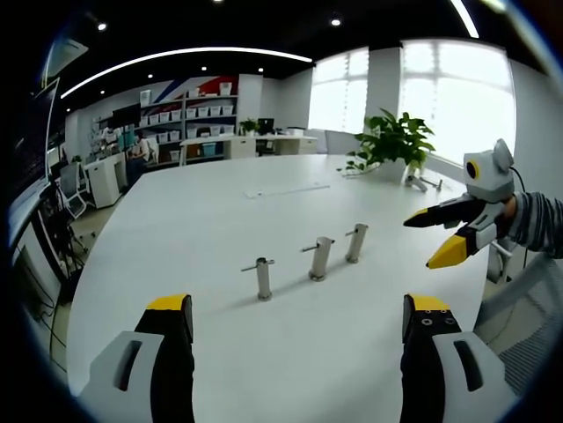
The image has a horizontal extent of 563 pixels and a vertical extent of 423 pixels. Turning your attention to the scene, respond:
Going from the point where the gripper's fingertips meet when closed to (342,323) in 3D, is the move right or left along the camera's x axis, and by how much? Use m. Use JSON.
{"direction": "right", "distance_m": 0.056}

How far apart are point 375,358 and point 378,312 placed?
69 millimetres

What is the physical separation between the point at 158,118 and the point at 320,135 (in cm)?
406.5

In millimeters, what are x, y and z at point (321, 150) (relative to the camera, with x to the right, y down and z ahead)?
(592, -1370, 3715)

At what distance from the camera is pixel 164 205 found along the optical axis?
440 millimetres

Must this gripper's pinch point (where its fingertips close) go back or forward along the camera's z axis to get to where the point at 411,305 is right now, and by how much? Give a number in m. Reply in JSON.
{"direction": "back", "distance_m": 0.035}

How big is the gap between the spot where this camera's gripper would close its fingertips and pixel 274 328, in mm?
101

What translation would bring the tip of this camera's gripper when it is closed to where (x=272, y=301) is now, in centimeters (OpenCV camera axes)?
(-3.0, 5.1, 10.3)

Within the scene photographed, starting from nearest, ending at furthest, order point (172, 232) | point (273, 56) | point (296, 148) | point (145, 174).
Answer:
point (172, 232) < point (145, 174) < point (296, 148) < point (273, 56)

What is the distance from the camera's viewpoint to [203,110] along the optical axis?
3772mm

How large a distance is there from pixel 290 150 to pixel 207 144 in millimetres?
2077

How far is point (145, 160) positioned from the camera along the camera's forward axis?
109.15 inches

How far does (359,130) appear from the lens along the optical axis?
2.890m

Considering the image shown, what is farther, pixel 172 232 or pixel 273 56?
pixel 273 56

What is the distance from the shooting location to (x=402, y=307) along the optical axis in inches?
8.15

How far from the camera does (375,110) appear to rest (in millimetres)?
2409

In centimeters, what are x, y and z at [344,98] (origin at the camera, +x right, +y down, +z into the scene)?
(98.7, -226.5, 299.5)

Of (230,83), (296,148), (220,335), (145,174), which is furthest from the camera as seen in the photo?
(230,83)

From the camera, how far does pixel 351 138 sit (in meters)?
1.498

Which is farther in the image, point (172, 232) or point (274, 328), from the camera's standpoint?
point (172, 232)

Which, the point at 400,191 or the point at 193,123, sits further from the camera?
the point at 193,123

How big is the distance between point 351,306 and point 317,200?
13.75 inches

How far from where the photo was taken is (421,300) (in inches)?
3.23

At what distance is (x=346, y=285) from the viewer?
0.820 feet

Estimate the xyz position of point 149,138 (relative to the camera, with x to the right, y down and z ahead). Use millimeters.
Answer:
(-3172, -1691, 2930)

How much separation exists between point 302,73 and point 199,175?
15.865ft

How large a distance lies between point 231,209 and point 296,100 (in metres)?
4.920
